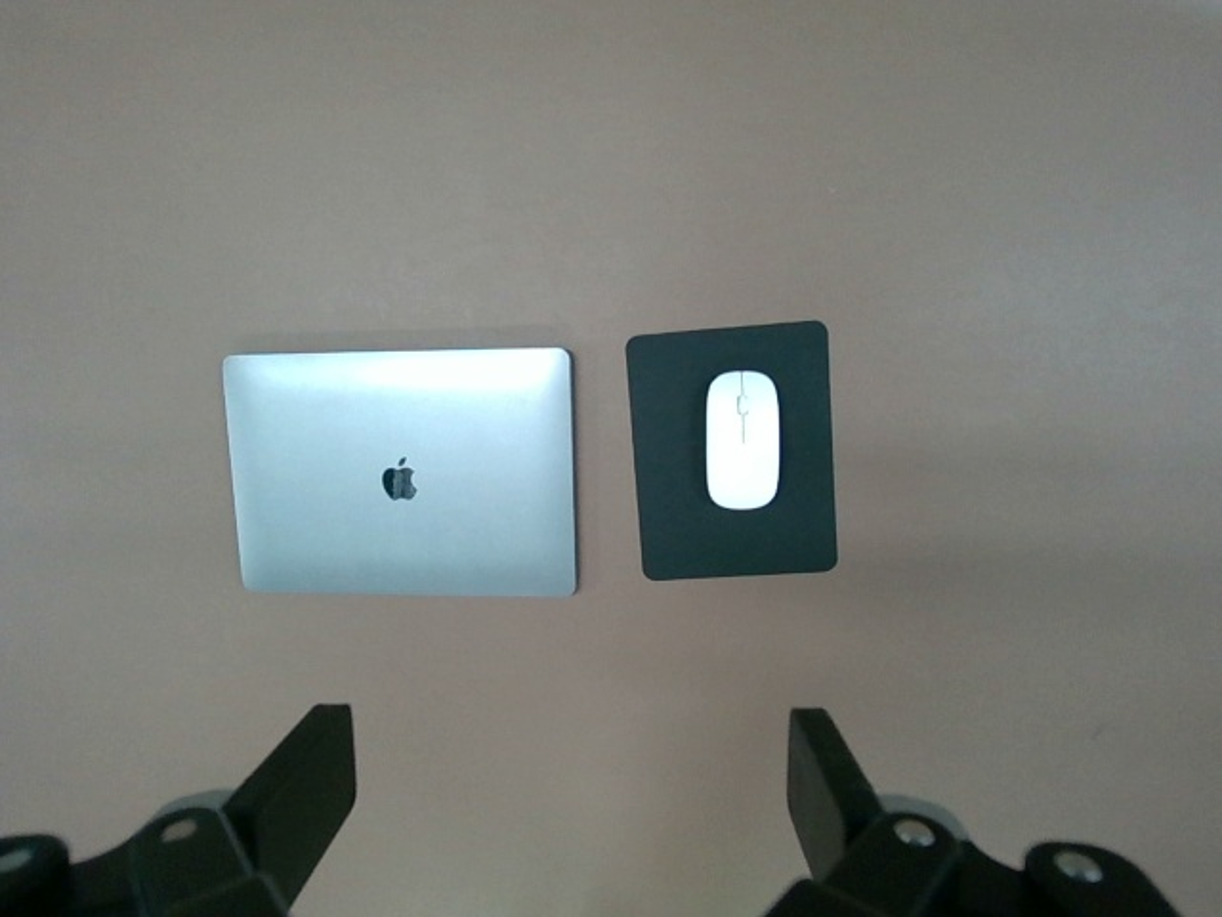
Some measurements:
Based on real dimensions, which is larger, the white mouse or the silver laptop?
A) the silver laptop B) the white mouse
A)
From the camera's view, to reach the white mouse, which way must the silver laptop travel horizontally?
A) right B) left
A)
